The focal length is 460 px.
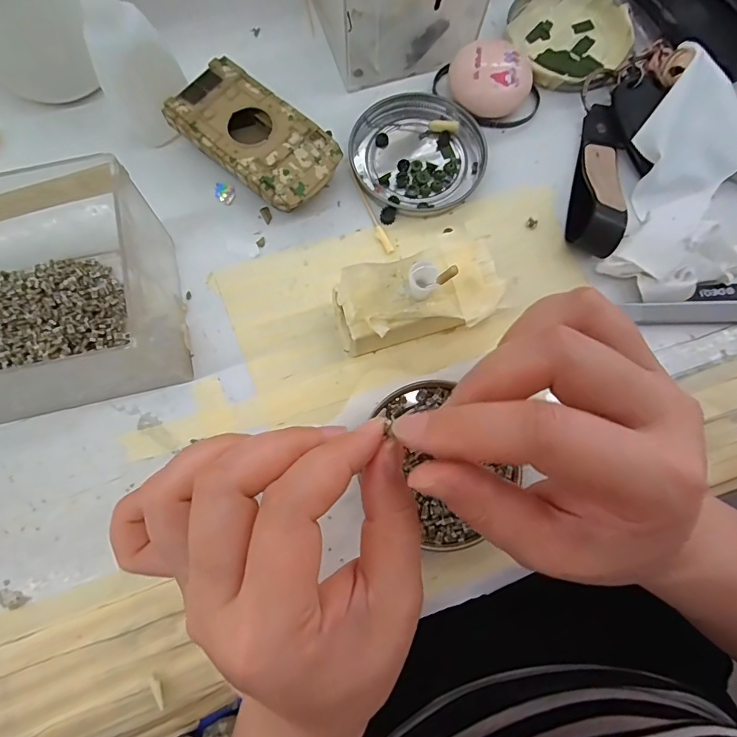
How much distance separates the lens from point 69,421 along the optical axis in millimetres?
236

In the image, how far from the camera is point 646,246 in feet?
0.805

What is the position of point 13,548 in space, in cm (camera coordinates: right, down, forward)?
(-17.2, 8.7, 22.3)

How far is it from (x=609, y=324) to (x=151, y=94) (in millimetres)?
258

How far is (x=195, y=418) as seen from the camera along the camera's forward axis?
0.238 metres

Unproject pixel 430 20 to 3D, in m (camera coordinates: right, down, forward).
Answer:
(0.036, -0.202, 0.262)

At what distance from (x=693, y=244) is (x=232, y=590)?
10.64 inches

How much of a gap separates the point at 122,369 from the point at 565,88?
307 millimetres

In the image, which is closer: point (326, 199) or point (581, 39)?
point (326, 199)

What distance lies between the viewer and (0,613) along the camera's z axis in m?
0.215

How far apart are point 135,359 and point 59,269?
0.234 feet

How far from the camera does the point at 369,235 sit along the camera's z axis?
0.262 meters

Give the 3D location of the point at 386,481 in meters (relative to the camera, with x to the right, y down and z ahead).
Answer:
(0.006, 0.038, 0.154)

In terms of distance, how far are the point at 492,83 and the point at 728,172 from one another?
0.149 metres

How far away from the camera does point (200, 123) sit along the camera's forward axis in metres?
0.250

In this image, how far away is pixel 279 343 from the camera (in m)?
0.249

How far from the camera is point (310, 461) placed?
143 mm

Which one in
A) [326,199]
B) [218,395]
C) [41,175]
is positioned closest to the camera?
[41,175]

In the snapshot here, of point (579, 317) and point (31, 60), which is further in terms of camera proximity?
point (31, 60)

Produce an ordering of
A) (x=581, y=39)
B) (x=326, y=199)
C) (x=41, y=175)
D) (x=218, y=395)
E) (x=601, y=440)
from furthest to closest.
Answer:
(x=581, y=39), (x=326, y=199), (x=218, y=395), (x=41, y=175), (x=601, y=440)

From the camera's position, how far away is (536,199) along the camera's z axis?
0.269 meters

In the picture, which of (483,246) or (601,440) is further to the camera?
(483,246)

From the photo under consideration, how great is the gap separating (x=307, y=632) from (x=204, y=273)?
0.193 m
